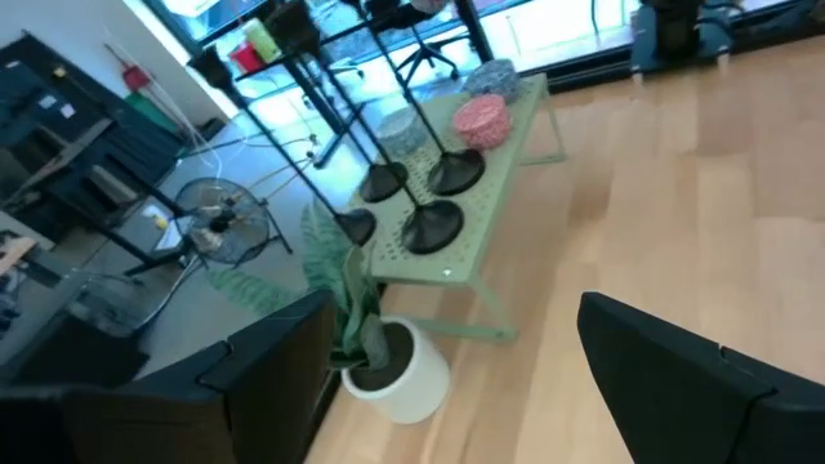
sideways + vertical offset from gripper axis to the small pink woven ball seen at (482, 116)
Report lengths in centimeters. Digits only. Positive means right and down. -> (6.1, -2.3)
What forward advance puts the fingertips level with the black candle stick holder seen at (356, 221)? Report lengths in centimeters. Digits only. -> 36.2
Quick one: lateral offset from the jaws to the black candle stick holder seen at (356, 221)? Report lengths in centimeters. Digits only. Use signs: + is right. -> -8.0
Along the gripper's axis, how far is the small pink woven ball seen at (482, 116) ahead of the jaws? Report lengths in centimeters. Digits only. -> 37.5
